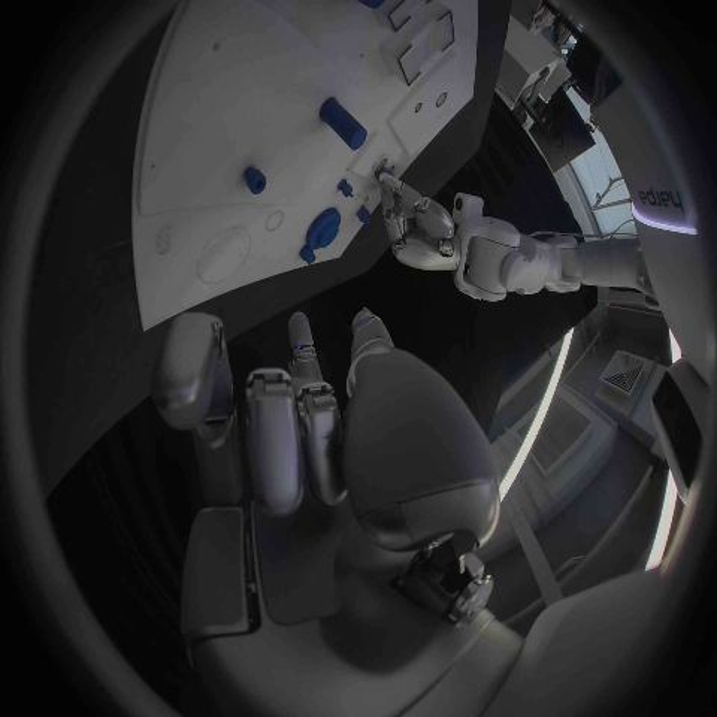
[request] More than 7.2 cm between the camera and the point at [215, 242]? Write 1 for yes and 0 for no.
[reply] 1
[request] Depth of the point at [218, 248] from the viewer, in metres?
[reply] 0.154 m
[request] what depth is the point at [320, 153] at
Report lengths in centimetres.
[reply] 14.2 cm
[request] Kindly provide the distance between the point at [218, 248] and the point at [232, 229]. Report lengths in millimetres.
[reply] 20 mm
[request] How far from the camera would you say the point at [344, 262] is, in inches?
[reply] 19.7 in
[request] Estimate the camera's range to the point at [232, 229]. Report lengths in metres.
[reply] 0.150 m
